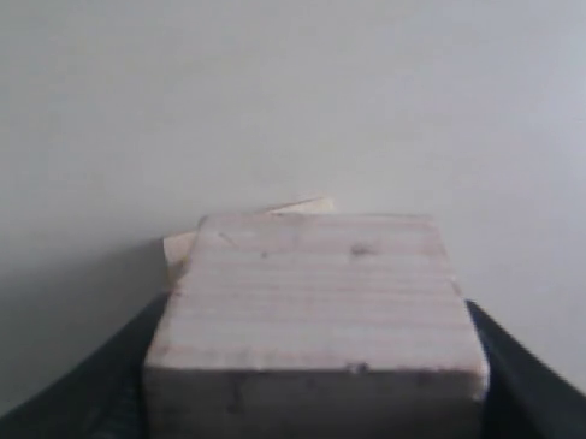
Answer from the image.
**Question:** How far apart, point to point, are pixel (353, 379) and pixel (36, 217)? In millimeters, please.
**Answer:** 285 millimetres

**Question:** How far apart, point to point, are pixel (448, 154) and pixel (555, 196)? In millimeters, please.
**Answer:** 79 millimetres

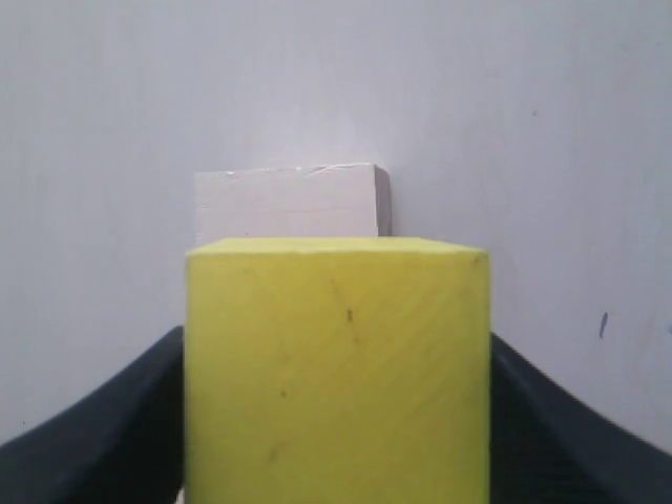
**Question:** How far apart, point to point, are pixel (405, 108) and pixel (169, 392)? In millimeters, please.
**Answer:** 228 millimetres

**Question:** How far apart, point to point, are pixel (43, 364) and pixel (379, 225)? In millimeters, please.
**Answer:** 251 millimetres

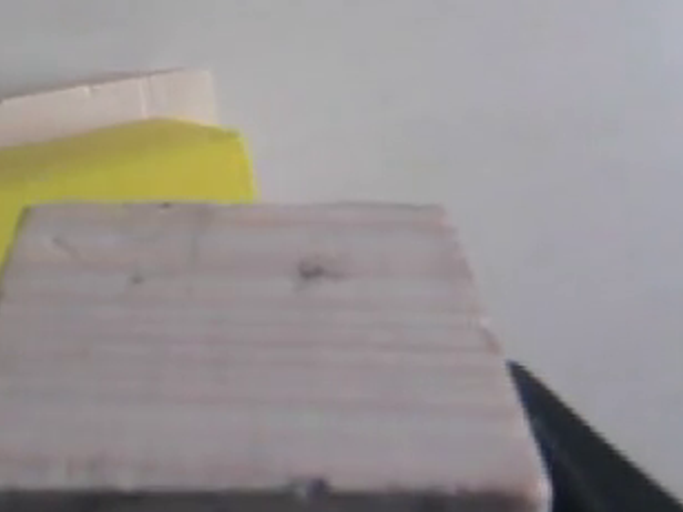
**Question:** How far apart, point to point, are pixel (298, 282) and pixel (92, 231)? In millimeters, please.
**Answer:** 24 millimetres

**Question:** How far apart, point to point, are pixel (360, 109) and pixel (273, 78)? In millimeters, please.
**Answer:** 28 millimetres

